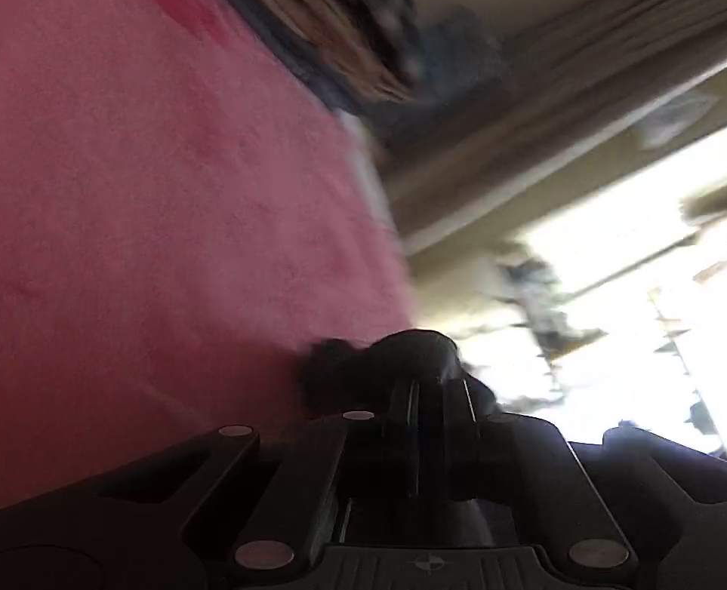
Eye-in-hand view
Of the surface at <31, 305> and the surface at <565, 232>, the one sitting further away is the surface at <565, 232>.
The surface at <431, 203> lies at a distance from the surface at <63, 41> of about 1.31 meters.
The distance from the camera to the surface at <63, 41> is 0.18 meters.
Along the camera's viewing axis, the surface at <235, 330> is 0.21 meters out.
